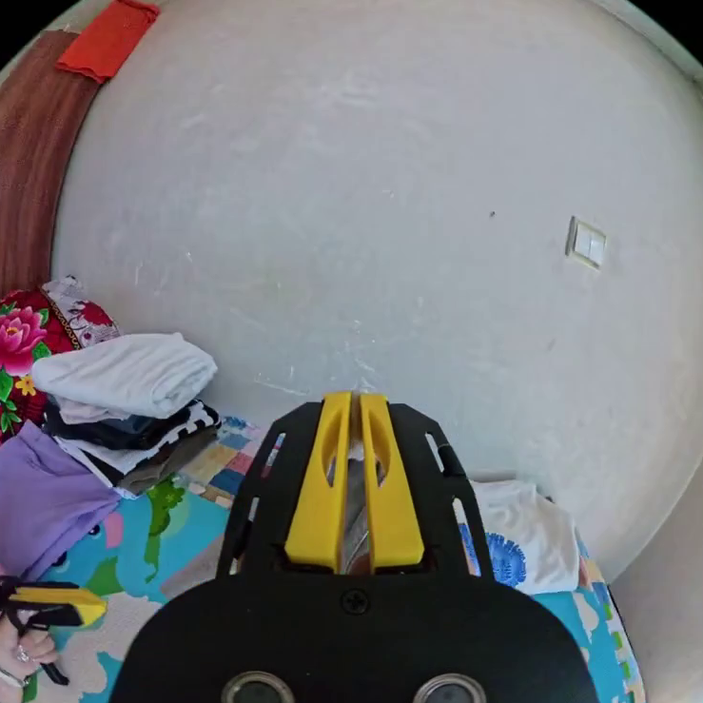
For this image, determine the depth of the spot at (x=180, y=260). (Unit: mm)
698
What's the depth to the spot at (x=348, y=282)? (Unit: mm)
635
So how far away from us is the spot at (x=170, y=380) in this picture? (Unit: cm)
44.8
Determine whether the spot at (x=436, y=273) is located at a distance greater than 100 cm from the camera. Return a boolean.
false
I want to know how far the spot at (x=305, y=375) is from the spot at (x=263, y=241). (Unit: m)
0.365
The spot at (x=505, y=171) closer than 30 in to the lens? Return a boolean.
true
